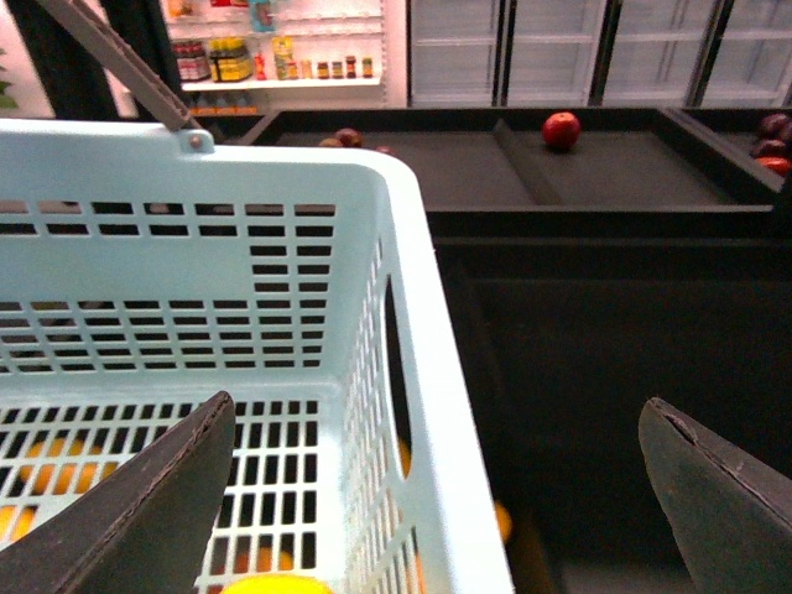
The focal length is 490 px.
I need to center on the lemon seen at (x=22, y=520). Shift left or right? left
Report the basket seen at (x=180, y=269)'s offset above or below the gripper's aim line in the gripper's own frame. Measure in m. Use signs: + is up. -0.068
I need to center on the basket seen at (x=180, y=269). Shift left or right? left
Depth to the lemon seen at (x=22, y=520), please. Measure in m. 0.304
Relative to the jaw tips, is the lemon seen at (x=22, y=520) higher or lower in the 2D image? lower
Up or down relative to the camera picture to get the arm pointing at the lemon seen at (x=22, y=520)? down
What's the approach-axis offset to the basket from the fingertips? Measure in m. 0.204
